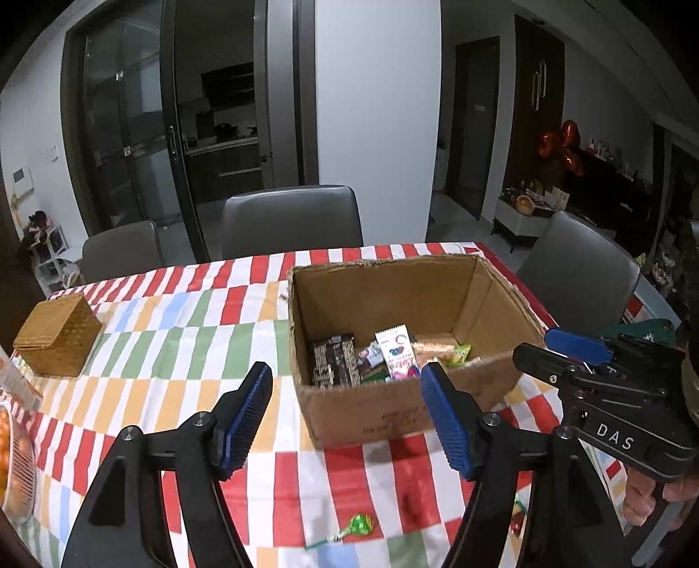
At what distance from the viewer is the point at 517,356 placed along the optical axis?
0.486 ft

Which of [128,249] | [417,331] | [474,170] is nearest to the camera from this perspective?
[417,331]

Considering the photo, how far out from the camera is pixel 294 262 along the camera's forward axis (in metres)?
0.578

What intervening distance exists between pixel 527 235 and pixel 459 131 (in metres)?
1.740

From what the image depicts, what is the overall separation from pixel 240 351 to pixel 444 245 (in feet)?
1.736

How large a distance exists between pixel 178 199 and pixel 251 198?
95.9 centimetres

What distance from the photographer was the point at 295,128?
3.687 feet

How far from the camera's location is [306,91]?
94.1 cm

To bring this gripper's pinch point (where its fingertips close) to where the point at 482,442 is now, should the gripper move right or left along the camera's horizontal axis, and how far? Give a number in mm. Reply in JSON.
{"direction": "right", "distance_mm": 39}

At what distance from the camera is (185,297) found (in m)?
0.492

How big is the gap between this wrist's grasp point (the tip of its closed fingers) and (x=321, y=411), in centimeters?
8.6

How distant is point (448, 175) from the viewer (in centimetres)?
315.5

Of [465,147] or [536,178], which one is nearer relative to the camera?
[536,178]

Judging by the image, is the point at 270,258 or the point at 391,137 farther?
the point at 391,137

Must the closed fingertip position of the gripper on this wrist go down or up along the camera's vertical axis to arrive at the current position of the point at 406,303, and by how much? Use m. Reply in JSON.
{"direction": "up", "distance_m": 0.027}

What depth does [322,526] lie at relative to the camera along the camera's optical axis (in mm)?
203

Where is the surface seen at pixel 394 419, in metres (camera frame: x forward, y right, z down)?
(0.232, 0.045, 0.114)

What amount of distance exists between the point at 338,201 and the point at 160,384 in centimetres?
59.6

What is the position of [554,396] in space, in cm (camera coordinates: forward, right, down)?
(30.1, 32.1, 15.3)

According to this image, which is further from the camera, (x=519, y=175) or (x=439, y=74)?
(x=519, y=175)

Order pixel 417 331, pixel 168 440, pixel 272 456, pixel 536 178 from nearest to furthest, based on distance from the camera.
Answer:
pixel 168 440
pixel 272 456
pixel 417 331
pixel 536 178

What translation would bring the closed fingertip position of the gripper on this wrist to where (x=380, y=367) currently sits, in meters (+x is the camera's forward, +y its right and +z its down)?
(0.203, 0.044, 0.054)

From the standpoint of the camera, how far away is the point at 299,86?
92.5 cm

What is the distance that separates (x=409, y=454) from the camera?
26.9 cm

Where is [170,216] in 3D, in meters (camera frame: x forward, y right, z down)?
(1.342, -1.080, -0.501)

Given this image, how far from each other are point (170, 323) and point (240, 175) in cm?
307.0

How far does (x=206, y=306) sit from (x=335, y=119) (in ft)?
3.425
